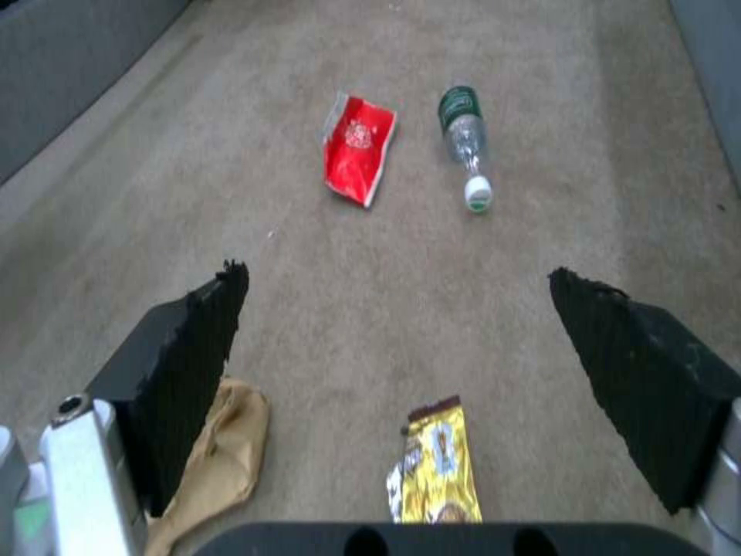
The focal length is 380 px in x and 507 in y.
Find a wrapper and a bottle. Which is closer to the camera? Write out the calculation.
Wrapper: pixel (437, 470), depth: about 31.7 cm
Bottle: pixel (465, 139), depth: about 49.7 cm
Comparison: 31.7 < 49.7
Closer to the camera: wrapper
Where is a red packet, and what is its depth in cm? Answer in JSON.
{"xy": [357, 147], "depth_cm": 55.5}
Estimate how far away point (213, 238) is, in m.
0.563
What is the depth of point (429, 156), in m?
0.571
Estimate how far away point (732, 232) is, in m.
0.405
